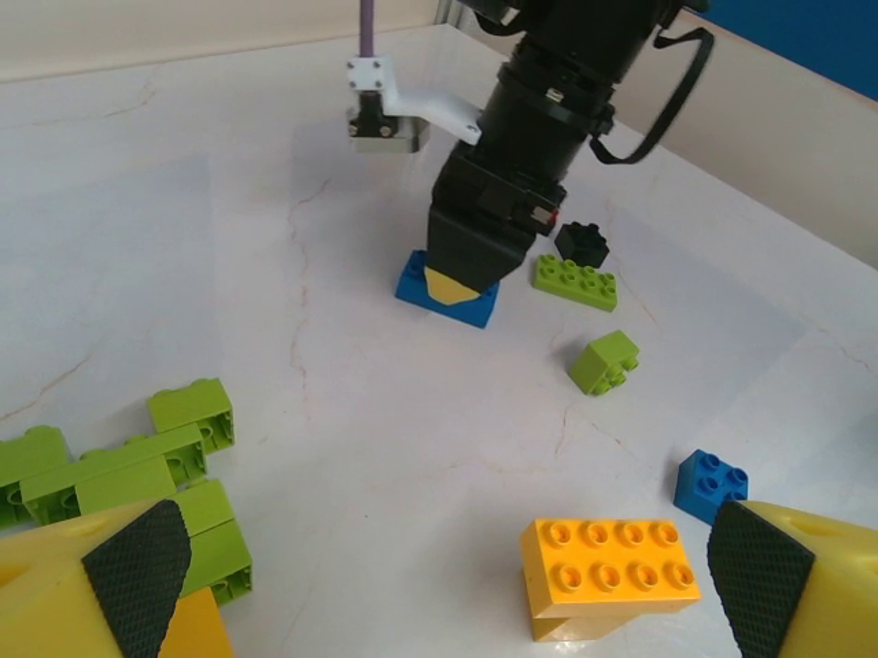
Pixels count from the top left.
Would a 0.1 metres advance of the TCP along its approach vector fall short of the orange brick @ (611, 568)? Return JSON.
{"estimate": false}
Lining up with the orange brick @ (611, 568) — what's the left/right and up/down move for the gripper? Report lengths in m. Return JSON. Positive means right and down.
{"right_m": 0.061, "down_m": 0.092}
